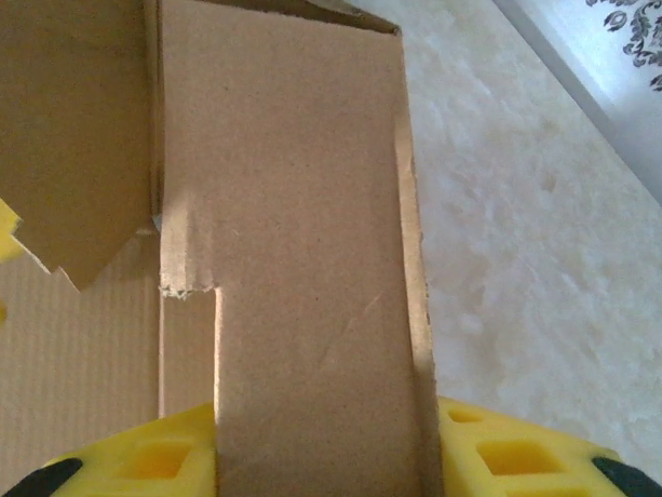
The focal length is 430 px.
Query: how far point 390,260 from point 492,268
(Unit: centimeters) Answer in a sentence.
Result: The estimated distance from point 492,268 to point 390,260 is 22.3 cm.
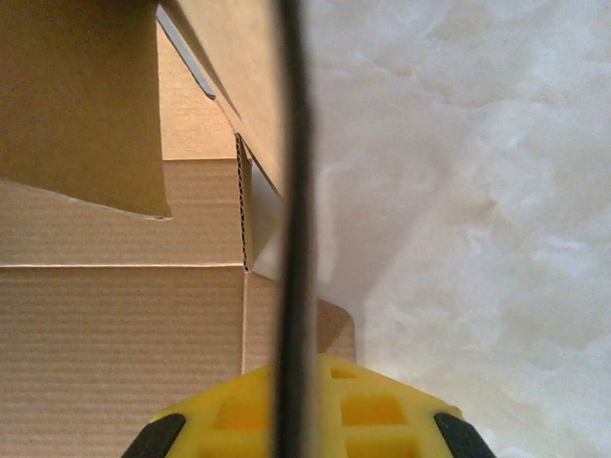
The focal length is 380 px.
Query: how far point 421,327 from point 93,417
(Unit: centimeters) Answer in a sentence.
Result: The estimated distance from point 93,417 to point 421,327 is 14.8 cm.
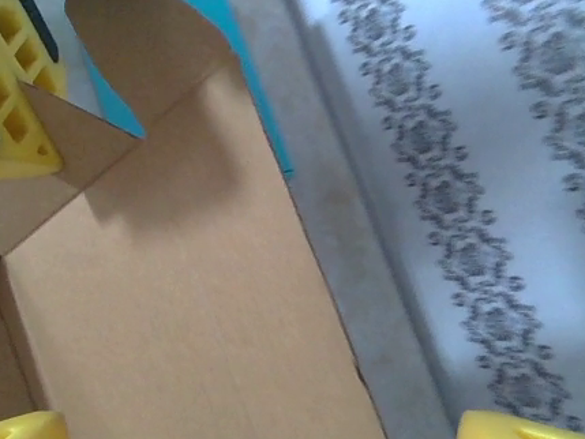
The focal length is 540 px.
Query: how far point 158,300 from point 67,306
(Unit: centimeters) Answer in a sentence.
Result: The estimated distance from point 67,306 to point 158,300 is 7.3 cm.
